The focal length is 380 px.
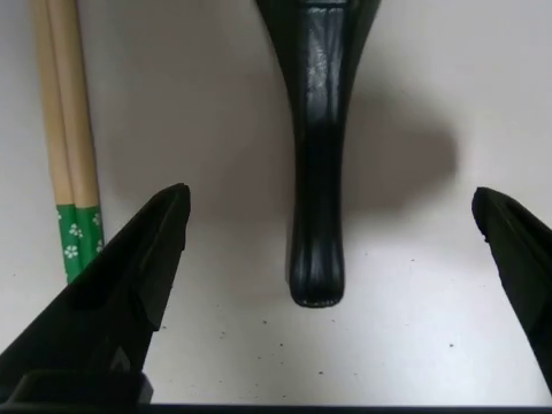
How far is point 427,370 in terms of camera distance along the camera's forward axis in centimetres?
17.7

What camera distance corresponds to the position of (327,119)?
0.434 ft

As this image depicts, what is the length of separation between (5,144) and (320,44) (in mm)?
123

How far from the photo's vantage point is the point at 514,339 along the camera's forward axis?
17.2cm

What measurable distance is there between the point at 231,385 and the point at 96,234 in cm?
9.3

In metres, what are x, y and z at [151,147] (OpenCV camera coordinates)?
(-0.048, -0.023, 0.151)

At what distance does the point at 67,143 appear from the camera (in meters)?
0.145

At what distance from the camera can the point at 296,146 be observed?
0.458ft

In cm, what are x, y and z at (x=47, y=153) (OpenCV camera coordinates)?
(-8.4, -2.0, 14.7)

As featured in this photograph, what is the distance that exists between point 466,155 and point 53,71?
159mm

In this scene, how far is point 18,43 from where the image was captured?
5.61 inches

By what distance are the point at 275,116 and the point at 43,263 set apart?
4.41 inches

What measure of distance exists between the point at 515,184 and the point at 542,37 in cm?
5.8

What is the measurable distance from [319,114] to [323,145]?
1.1cm

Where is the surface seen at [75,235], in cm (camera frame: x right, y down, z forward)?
(-7.6, 1.1, 15.1)

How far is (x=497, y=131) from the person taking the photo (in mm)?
146

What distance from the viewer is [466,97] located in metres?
0.142

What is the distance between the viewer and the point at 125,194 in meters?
0.155
